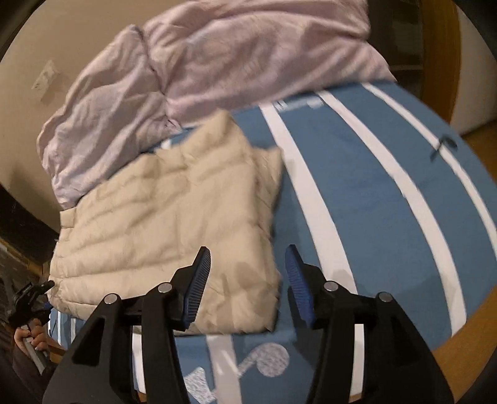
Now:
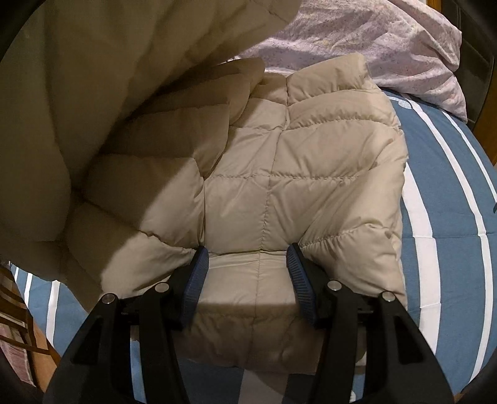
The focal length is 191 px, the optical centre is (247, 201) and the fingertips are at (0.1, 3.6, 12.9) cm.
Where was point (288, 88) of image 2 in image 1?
[183, 155]
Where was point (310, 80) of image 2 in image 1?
[194, 146]
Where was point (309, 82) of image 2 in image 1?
[194, 148]
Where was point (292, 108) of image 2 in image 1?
[188, 172]
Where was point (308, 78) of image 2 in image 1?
[193, 145]
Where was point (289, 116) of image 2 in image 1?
[186, 179]
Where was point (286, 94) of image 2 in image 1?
[182, 160]
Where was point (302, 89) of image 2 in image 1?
[191, 154]
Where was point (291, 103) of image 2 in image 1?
[187, 167]
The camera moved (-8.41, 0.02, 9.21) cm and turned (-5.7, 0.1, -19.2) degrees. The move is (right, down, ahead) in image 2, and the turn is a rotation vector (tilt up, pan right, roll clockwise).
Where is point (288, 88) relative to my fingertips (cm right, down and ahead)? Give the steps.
Match in image 1: (183, 155)
Lens distortion: too large to triangulate
Estimated depth ≈ 14.9 cm
Right of the camera ≈ 3.7 cm
Down from the camera ≈ -10.2 cm
Offset = (right, down, depth) − fingertips = (3.7, -10.2, 14.9) − (0.1, 3.6, 12.9) = (3.6, -13.8, 2.0) cm
Between the fingers? no
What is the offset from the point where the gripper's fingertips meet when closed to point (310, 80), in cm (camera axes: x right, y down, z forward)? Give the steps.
Match in image 1: (194, 146)
Lens distortion: too large to triangulate
Estimated depth ≈ 13.6 cm
Right of the camera ≈ 5.4 cm
Down from the camera ≈ -10.5 cm
Offset = (right, down, depth) − fingertips = (5.4, -10.5, 13.6) − (0.1, 3.6, 12.9) = (5.3, -14.1, 0.7) cm
Between the fingers? no
